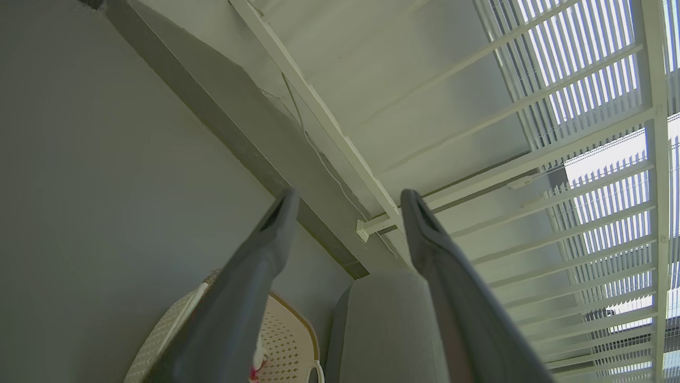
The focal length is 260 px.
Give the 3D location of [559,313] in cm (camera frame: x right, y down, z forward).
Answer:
(103.2, 61.3, 115.3)

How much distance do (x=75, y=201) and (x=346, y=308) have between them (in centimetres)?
61.9

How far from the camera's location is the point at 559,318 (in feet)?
3.86

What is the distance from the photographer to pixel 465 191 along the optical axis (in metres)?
0.87

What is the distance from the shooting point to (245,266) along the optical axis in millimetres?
77

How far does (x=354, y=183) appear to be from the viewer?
1.12 m

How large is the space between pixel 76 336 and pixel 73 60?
49.2 cm

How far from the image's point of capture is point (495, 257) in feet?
3.39

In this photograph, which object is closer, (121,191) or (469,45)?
(121,191)

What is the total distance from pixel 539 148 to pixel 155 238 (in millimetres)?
1064

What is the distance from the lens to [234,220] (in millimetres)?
634

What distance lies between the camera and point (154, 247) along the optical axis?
0.46m

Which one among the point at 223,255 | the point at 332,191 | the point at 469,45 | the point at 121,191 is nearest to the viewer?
the point at 121,191

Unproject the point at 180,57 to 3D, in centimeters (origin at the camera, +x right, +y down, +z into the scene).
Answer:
(-38.2, -30.2, 61.1)

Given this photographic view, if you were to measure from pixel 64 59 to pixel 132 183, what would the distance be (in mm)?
267

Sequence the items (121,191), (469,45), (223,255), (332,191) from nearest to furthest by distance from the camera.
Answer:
(121,191) → (223,255) → (469,45) → (332,191)

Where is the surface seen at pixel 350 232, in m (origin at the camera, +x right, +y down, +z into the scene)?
(0.043, 0.183, 0.959)

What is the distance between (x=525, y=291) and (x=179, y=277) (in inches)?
53.96

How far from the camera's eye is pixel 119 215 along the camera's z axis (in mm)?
434

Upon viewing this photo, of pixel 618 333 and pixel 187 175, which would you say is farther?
pixel 618 333

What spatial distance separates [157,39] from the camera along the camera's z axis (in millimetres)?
577

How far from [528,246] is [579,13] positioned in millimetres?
788

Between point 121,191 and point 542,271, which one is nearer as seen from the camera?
point 121,191
